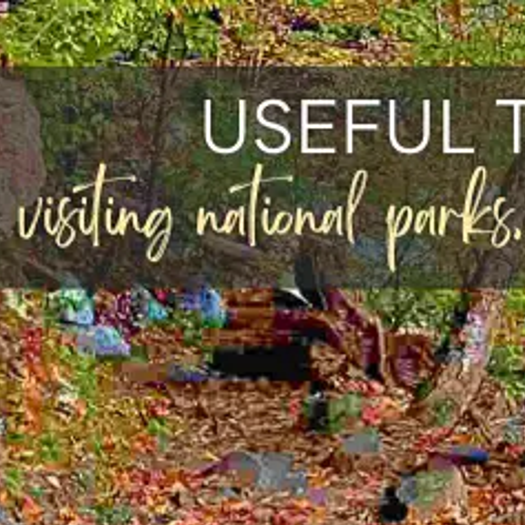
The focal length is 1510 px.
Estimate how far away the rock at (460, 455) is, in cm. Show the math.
Opposite edges: (438, 454), (490, 455)
True size ~ 23.7 cm
Size in pixels = sqrt((490 - 438)**2 + (455 - 454)**2) = 52 px
Distance = focal length * true size / size in pixels = 1510 * 23.7 / 52 = 688.2 cm
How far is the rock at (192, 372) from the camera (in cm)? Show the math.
Opposite edges: (166, 374), (211, 374)
True size ~ 23.2 cm
Size in pixels = 211 - 166 = 45 px
Distance = focal length * true size / size in pixels = 1510 * 23.2 / 45 = 778.5 cm
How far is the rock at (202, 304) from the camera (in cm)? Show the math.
Opposite edges: (178, 306), (226, 306)
True size ~ 27.1 cm
Size in pixels = 226 - 178 = 48 px
Distance = focal length * true size / size in pixels = 1510 * 27.1 / 48 = 852.5 cm
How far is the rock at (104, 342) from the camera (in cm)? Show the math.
Opposite edges: (78, 344), (130, 344)
True size ~ 24.4 cm
Size in pixels = 130 - 78 = 52 px
Distance = focal length * true size / size in pixels = 1510 * 24.4 / 52 = 708.5 cm
